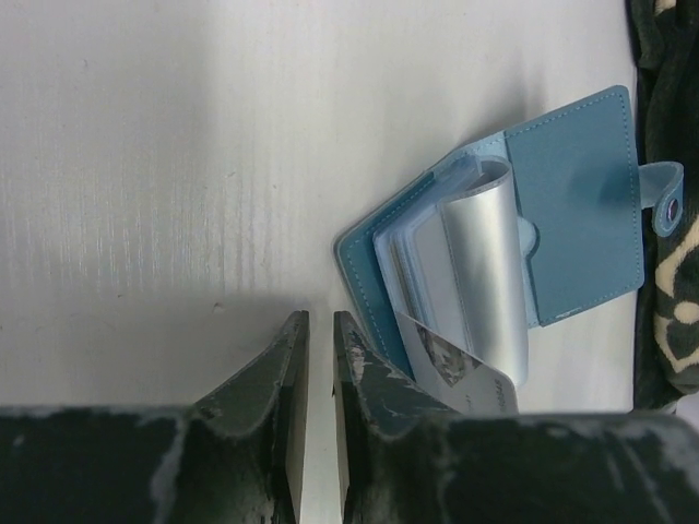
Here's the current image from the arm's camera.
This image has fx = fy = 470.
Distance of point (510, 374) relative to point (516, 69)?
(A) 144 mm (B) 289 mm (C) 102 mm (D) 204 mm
A
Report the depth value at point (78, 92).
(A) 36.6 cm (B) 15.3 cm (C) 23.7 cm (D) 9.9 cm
D
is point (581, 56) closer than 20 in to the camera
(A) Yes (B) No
A
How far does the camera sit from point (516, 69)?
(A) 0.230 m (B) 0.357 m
A
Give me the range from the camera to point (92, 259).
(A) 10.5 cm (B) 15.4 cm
A
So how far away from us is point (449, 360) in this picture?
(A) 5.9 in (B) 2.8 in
A
